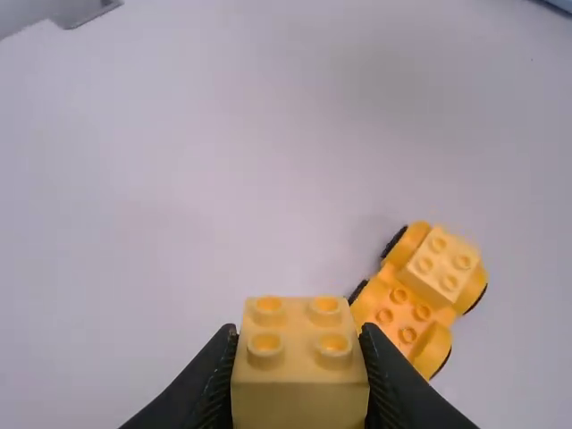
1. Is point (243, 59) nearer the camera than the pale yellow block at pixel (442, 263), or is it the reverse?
the pale yellow block at pixel (442, 263)
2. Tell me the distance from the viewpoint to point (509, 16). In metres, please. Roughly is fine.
approximately 0.38 meters
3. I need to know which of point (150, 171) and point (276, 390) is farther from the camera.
point (150, 171)
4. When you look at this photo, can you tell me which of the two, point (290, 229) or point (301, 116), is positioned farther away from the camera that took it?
point (301, 116)
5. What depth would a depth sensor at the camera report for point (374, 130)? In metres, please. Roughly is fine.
approximately 0.29 meters
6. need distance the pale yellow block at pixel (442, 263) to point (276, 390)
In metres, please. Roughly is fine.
approximately 0.15 meters
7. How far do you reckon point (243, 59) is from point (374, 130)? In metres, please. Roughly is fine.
approximately 0.14 meters
